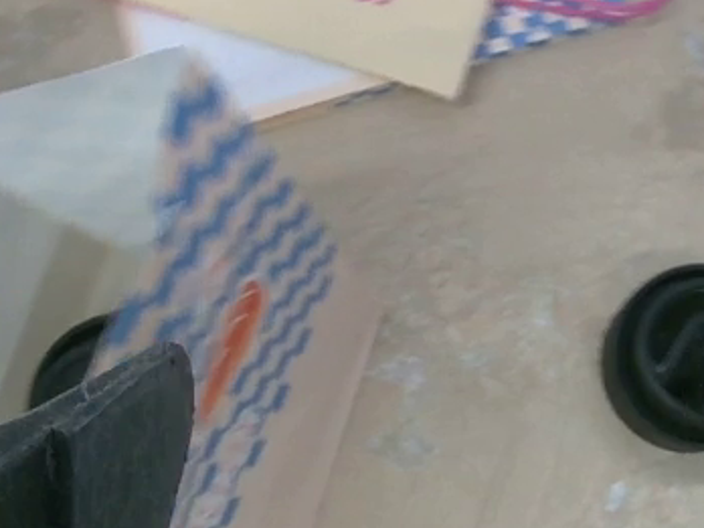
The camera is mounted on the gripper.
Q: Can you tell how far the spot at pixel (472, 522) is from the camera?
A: 17.1 inches
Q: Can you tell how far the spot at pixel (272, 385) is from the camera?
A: 13.1 inches
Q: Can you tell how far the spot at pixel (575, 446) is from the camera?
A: 17.2 inches
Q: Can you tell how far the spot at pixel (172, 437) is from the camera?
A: 5.6 inches
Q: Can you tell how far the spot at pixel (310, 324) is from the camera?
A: 13.9 inches
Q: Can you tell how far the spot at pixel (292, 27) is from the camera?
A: 19.8 inches
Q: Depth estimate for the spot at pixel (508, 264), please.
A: 18.3 inches
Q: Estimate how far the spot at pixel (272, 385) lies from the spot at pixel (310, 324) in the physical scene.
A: 1.3 inches
